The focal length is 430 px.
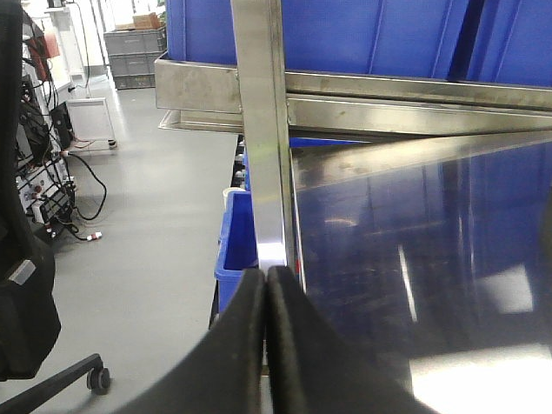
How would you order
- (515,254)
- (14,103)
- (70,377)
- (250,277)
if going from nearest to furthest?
(250,277), (515,254), (14,103), (70,377)

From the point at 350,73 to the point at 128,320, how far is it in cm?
116.9

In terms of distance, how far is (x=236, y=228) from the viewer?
1.12 metres

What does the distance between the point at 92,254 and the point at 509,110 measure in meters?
1.66

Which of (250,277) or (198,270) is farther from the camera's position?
(198,270)

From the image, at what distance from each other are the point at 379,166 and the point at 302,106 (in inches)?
5.74

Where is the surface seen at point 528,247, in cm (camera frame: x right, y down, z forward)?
(21.7, 3.4, 38.1)

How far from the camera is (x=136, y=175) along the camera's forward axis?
253.7 cm

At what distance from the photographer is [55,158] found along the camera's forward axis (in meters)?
1.92

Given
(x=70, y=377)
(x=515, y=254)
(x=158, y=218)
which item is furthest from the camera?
(x=158, y=218)

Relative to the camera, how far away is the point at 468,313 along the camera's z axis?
31.6 cm

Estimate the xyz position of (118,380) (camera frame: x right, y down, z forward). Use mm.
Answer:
(-445, 490, 1240)

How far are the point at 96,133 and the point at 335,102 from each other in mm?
2694

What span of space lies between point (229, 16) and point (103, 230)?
1584 mm

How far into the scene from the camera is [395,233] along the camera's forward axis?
415 millimetres

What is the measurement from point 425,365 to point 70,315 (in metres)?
1.49

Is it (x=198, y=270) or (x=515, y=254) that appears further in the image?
(x=198, y=270)

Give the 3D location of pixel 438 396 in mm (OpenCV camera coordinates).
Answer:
(93, 108, 256)

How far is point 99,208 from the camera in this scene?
7.207 ft

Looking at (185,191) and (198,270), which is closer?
(198,270)

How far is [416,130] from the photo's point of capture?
0.63 meters

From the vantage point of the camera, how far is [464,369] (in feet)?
0.89

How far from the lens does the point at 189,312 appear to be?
1.47m
